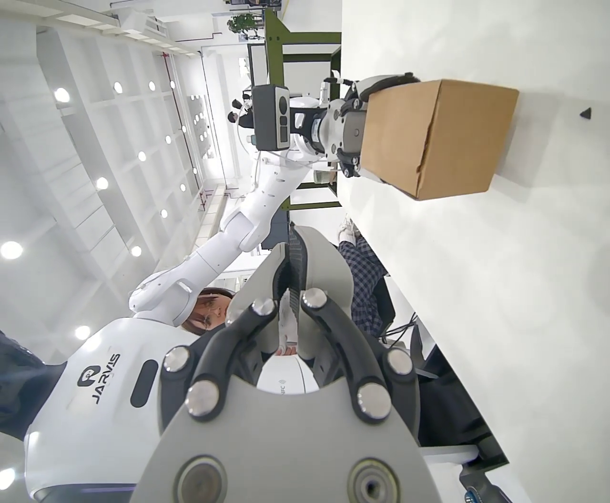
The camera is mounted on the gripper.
Prompt: How wide do my fingers need to spread to hold the cardboard @ <432, 140>?
Response: Around 8.2 cm

Prompt: Where along the depth axis is the cardboard @ <432, 140>, counting from the camera?
Response: Around 15.9 cm

Prompt: real length of the cardboard @ <432, 140>?
Response: Around 12.0 cm

